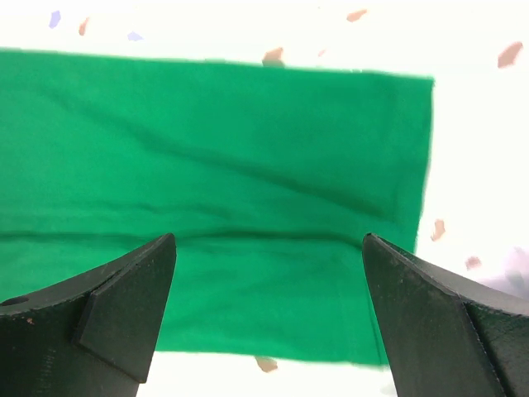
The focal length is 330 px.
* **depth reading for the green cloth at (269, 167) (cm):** 21.9
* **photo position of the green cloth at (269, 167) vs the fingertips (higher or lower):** higher
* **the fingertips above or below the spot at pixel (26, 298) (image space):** above
